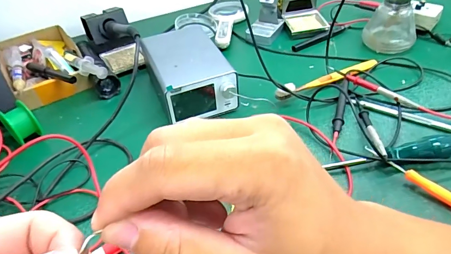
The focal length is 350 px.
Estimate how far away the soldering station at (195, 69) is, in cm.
50.1
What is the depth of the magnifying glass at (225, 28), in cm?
66.6
